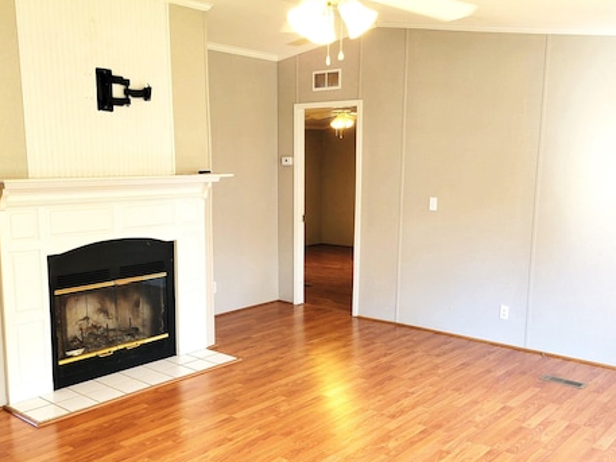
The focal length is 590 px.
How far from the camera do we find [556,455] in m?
3.18

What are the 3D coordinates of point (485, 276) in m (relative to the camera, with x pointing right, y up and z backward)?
(1.57, -0.41, -5.21)

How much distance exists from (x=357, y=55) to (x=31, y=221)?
3.50 m

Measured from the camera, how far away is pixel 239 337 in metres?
5.34

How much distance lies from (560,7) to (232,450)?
3468 mm

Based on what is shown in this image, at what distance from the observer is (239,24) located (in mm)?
5289

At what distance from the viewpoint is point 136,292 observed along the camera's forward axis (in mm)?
4453

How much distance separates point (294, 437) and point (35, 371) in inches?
70.7

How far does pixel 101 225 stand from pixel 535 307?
3.52 meters

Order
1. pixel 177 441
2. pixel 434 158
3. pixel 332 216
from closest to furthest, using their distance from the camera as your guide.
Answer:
1. pixel 177 441
2. pixel 434 158
3. pixel 332 216

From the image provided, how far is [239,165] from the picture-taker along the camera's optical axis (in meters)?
6.18

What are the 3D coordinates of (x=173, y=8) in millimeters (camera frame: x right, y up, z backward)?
(-1016, 1670, -4485)

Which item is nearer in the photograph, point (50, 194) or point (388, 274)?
point (50, 194)

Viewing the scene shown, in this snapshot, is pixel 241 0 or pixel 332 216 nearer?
pixel 241 0

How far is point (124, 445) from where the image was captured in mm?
3225

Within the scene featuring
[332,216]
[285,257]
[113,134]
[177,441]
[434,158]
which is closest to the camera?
[177,441]

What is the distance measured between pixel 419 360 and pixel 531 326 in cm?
104

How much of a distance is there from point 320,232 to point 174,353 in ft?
23.4

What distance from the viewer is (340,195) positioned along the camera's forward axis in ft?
37.6

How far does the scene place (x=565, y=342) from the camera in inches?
190

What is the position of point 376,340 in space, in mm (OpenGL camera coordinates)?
(621, -990, -5302)

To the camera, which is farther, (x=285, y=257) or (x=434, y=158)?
(x=285, y=257)

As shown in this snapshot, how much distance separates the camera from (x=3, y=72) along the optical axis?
356cm
